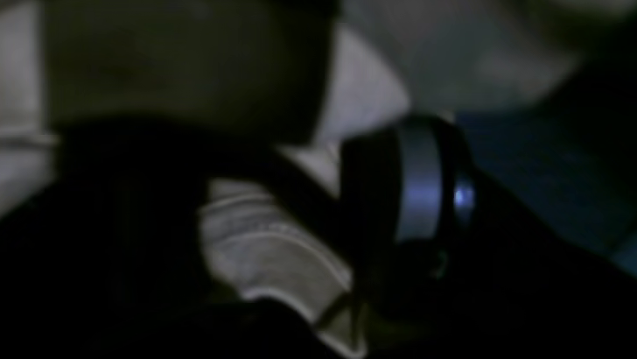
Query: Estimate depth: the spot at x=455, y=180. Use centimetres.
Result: 7.8 cm.
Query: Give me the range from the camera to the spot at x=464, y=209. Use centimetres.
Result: 7.8 cm.
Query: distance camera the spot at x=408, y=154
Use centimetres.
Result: 7.8 cm.
